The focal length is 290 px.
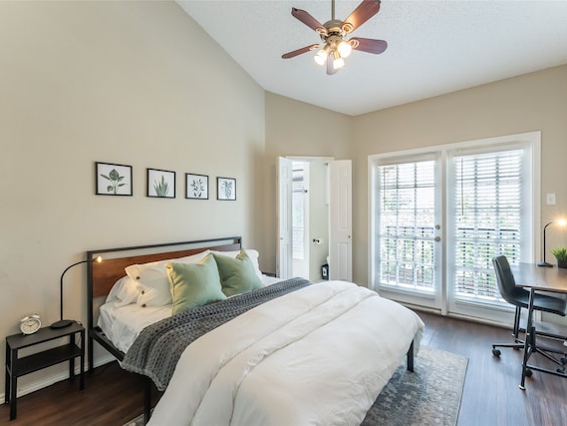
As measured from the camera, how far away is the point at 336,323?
74.9 inches

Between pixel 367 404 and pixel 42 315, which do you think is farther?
pixel 42 315

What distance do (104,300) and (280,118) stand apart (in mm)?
3189

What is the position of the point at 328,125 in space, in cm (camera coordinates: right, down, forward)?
(70, -138, 452)

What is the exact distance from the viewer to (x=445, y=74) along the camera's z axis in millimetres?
3355

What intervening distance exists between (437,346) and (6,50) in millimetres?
4447

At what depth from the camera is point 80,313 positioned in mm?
2444

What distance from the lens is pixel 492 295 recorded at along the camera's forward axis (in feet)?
11.6

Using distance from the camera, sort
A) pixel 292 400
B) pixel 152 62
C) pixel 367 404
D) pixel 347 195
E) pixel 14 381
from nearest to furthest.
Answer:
pixel 292 400 < pixel 367 404 < pixel 14 381 < pixel 152 62 < pixel 347 195

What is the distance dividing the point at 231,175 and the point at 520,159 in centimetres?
344

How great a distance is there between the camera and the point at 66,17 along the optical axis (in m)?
2.32

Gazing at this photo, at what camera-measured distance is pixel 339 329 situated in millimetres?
1804

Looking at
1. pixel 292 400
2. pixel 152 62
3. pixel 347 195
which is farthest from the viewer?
pixel 347 195

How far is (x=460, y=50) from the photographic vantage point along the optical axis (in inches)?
115

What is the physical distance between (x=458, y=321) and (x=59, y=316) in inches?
167

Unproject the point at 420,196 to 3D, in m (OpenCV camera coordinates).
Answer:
(1.90, -0.24, 4.02)

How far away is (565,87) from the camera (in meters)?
3.07

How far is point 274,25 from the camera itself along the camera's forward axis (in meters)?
2.90

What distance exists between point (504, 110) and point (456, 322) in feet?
8.55

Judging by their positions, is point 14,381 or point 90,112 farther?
point 90,112

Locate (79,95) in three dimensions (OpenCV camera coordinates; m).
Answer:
(-1.71, -0.98, 2.40)

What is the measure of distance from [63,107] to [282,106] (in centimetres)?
275

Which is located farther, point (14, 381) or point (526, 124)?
point (526, 124)
